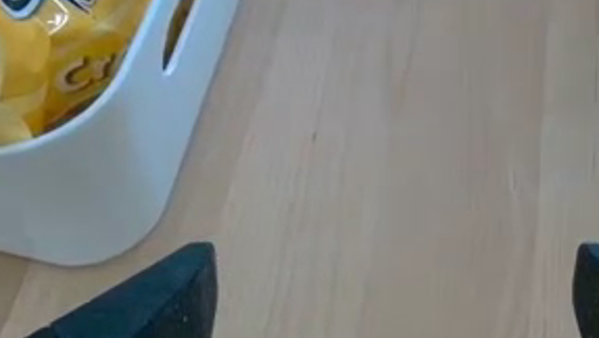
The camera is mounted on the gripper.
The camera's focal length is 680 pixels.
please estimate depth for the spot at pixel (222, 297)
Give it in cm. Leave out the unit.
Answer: 18.8
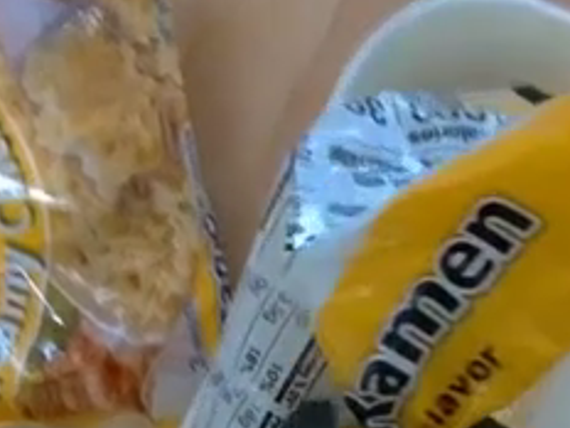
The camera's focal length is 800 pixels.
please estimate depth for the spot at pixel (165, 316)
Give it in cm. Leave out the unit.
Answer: 19.2
